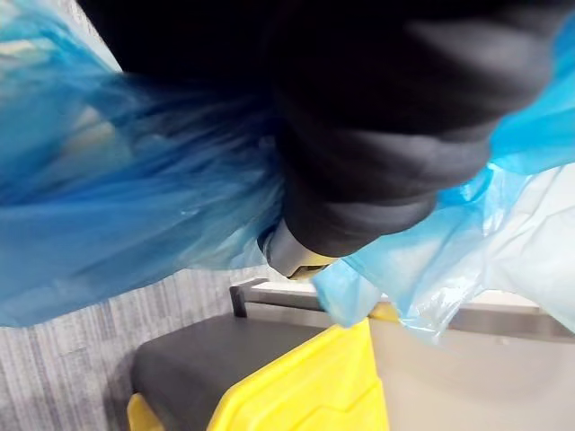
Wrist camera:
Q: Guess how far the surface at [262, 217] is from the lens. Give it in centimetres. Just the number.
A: 10.9
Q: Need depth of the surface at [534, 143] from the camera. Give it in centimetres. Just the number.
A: 10.7
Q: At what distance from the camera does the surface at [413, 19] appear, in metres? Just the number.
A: 0.039
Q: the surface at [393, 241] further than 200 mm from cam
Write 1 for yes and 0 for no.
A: 0
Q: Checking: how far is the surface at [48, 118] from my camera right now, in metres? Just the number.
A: 0.090
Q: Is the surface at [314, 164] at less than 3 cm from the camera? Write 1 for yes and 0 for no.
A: 0
